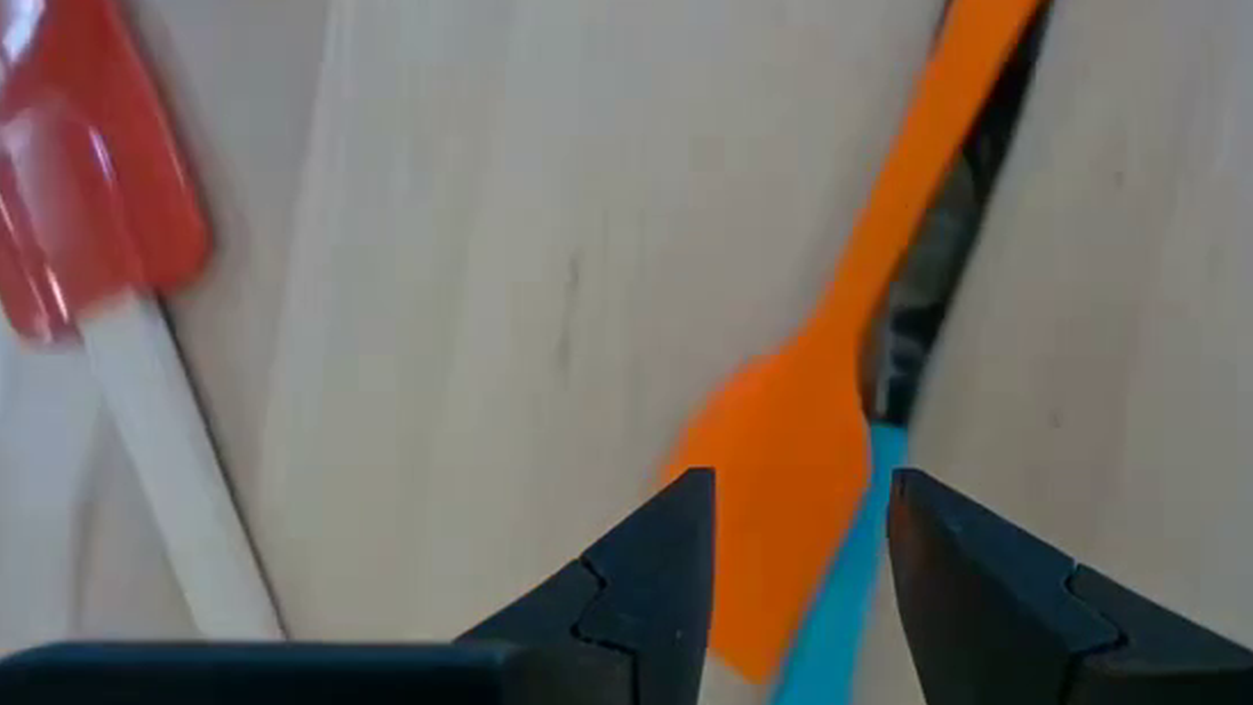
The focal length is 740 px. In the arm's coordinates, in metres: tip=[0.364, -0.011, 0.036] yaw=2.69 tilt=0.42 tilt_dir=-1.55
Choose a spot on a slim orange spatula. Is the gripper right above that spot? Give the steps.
Slim orange spatula: pixel (780, 490)
Going straight down, the gripper lands at: (821, 473)
Error right in the image ≈ -0.008 m
Error up in the image ≈ -0.004 m
Image right, in the arm's axes = (cos(yaw), sin(yaw)) = (cos(2.69), sin(2.69)) = (-0.900, 0.436)
Image up, in the arm's axes = (-sin(yaw), cos(yaw)) = (-0.436, -0.900)
Move = error right · image right + error up · image up = -0.008 · (-0.900, 0.436) + (-0.004) · (-0.436, -0.900) = (0.009, 0.000) m
Target = tip + move = (0.364, -0.011) + (0.009, 0.000) = (0.373, -0.011) m
Distance to move = √(0.009² + 0.000²) = 0.009 m
Lined up (within 0.02 m)? 0.009 < 0.02, so yes
